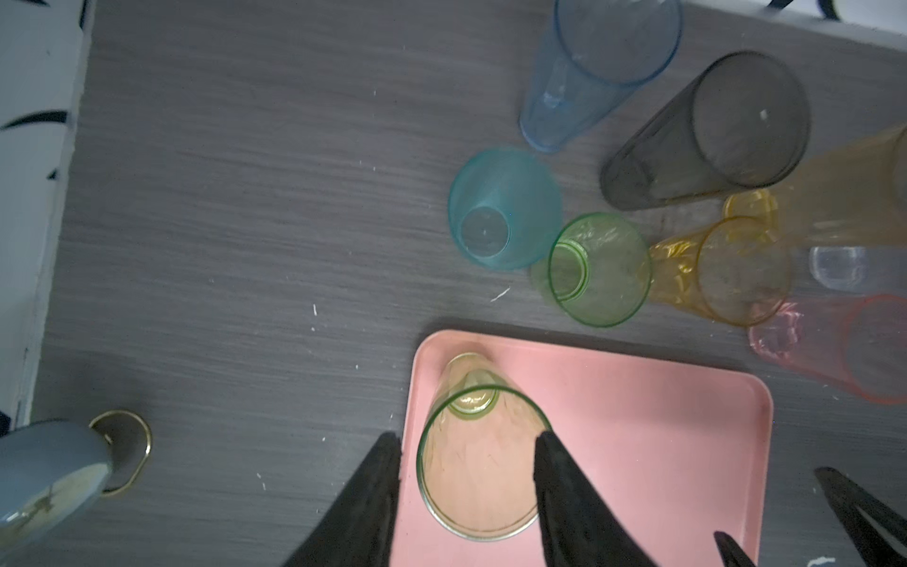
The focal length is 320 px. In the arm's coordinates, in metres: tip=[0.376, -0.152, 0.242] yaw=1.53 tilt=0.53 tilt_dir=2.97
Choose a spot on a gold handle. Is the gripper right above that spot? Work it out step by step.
Gold handle: pixel (115, 412)
Going straight down, the gripper lands at: (444, 341)
Offset right in the picture ~ -0.312 m
Offset up in the picture ~ -0.057 m
Picture right, in the arm's axes = (cos(yaw), sin(yaw)) = (cos(1.53), sin(1.53)) = (0.041, 0.999)
Picture up, in the arm's axes = (-sin(yaw), cos(yaw)) = (-0.999, 0.041)
Move = offset right * picture right + offset up * picture up = -0.312 * (0.041, 0.999) + (-0.057) * (-0.999, 0.041) = (0.044, -0.314) m
New position = tip + move = (0.376, -0.152) + (0.044, -0.314) = (0.420, -0.466) m
Distance to move = sqrt(0.044**2 + (-0.314)**2) = 0.317 m
Lined up (within 0.02 m)? 0.317 >= 0.02, so no
